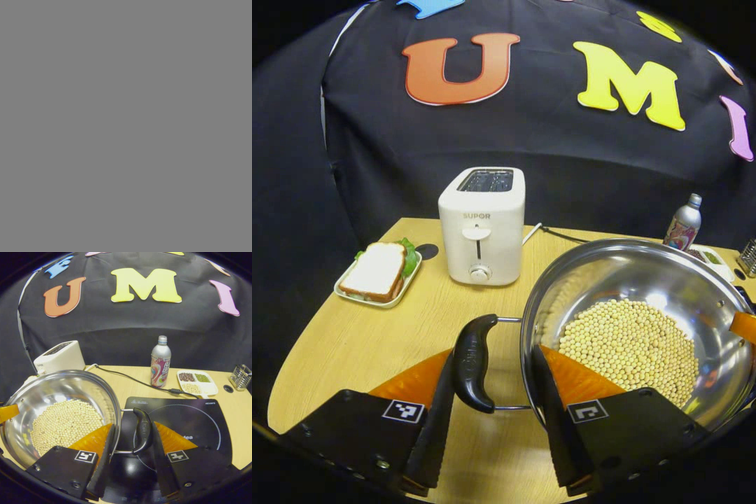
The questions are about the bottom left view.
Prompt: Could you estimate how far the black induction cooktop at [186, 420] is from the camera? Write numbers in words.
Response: twenty-two centimetres

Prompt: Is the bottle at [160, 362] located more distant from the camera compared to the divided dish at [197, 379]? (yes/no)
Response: no

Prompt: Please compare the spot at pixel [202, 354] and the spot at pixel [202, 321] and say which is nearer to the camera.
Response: the spot at pixel [202, 321]

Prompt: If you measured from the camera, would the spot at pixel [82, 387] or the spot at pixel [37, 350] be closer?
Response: the spot at pixel [82, 387]

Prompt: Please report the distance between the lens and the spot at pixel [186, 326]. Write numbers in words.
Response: forty-seven centimetres

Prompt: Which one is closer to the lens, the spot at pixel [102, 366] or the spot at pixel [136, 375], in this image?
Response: the spot at pixel [136, 375]

